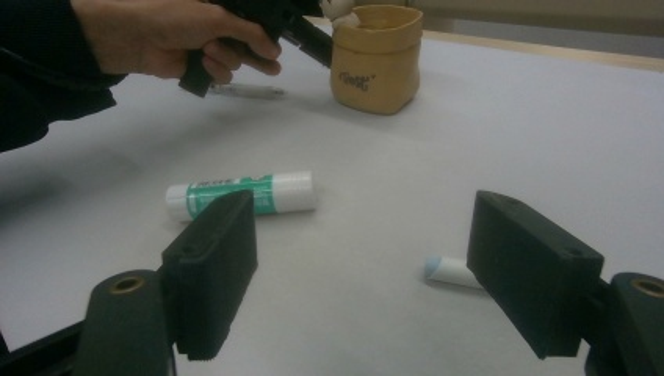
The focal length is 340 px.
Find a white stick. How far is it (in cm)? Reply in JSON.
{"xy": [445, 271], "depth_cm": 17.4}
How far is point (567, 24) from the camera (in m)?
1.424
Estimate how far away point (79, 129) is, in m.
0.353
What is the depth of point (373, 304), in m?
0.174
